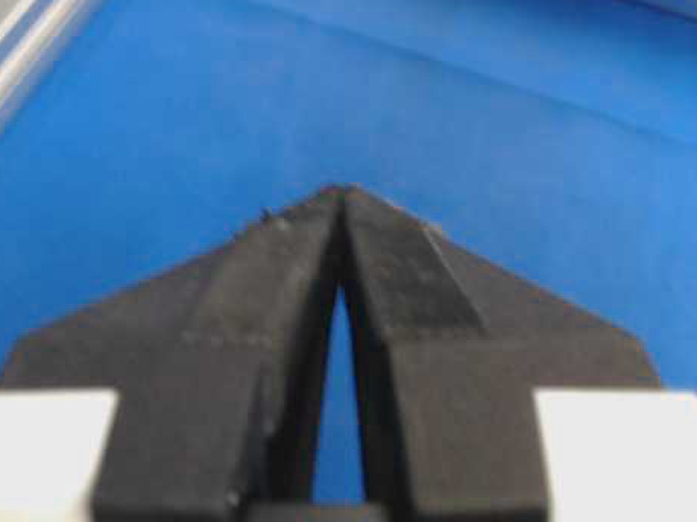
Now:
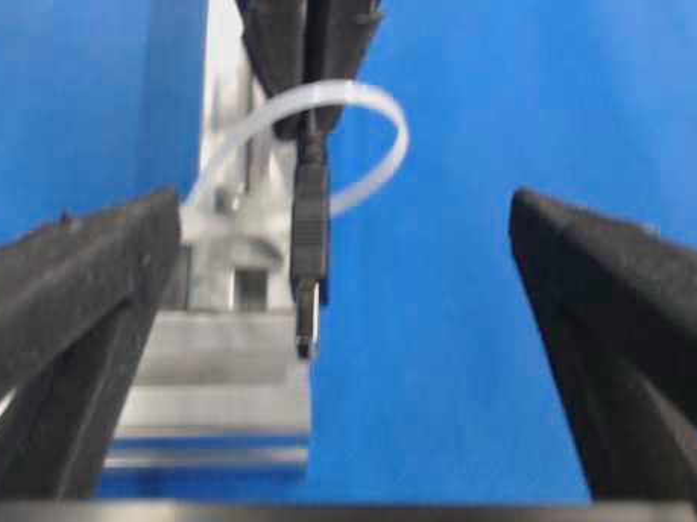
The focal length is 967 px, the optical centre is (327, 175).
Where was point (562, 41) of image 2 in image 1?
out of view
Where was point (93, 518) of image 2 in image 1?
on the gripper
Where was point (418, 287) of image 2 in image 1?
out of view
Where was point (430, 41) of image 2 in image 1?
out of view
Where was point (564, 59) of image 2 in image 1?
out of view
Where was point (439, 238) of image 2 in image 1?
out of view
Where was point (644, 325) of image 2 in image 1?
on the gripper
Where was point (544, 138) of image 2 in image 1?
out of view
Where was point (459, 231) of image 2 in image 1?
out of view
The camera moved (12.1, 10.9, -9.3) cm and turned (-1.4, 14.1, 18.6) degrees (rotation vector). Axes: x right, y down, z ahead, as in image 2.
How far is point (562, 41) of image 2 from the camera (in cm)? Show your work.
In image 1: out of view, so can't triangulate
Depth ≈ 32.1 cm
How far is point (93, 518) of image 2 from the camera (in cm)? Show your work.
In image 1: it moves with the camera, so can't triangulate
Depth ≈ 6.5 cm
